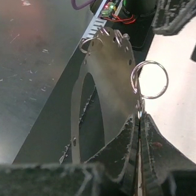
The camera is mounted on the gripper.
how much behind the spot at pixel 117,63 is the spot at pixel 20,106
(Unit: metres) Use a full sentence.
Subtracting the depth of the spot at pixel 117,63 from that of the spot at pixel 20,106 gives 0.257 metres.
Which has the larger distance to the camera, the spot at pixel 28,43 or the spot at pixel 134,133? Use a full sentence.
Looking at the spot at pixel 28,43 and the spot at pixel 134,133, the one further back is the spot at pixel 28,43.
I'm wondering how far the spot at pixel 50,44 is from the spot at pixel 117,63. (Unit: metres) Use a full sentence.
The distance of the spot at pixel 117,63 from the spot at pixel 50,44 is about 0.336 metres.
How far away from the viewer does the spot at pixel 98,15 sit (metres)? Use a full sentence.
The spot at pixel 98,15 is at a depth of 0.519 metres.
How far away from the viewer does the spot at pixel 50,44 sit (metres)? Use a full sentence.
The spot at pixel 50,44 lies at roughly 0.497 metres from the camera.
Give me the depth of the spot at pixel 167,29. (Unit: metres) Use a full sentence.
The picture puts the spot at pixel 167,29 at a depth of 0.114 metres.
